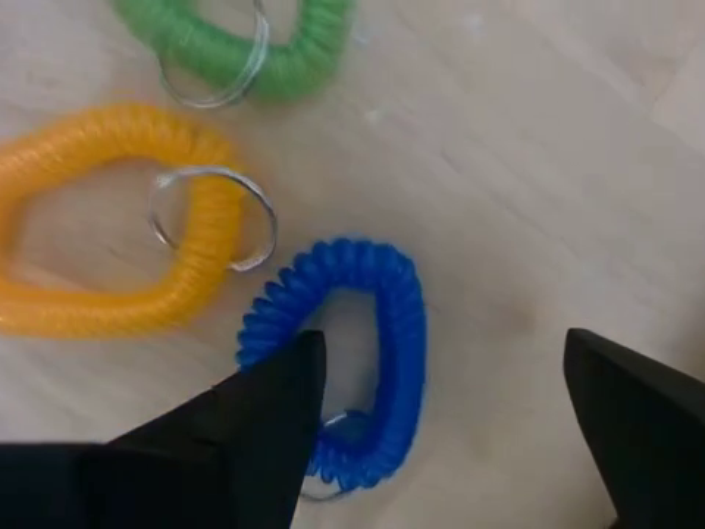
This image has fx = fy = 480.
The camera sees the spot at pixel column 528, row 43 at a depth of 9.7 centimeters.
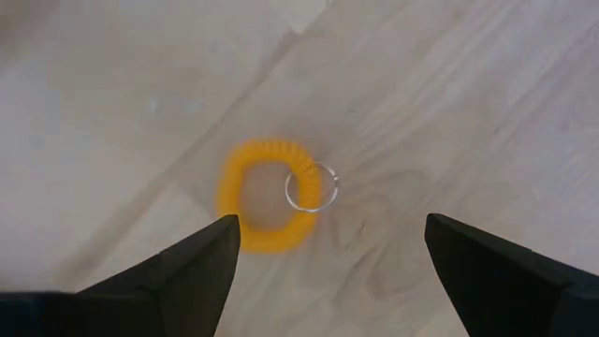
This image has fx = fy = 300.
The camera sees the spot at pixel column 489, row 301 at a depth of 7.5 centimeters.
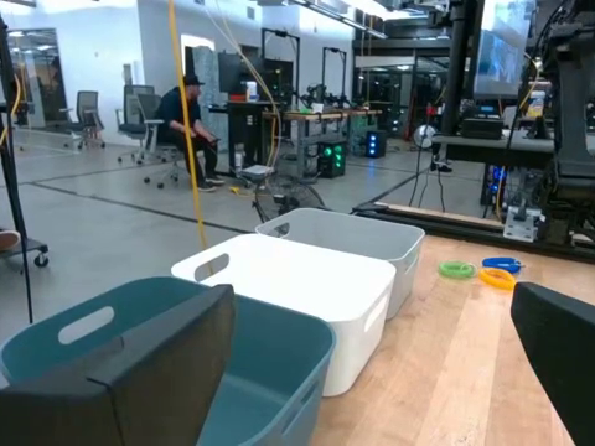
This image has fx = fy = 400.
The camera sees the spot at pixel column 335, row 141 at a depth of 532.7 centimeters.
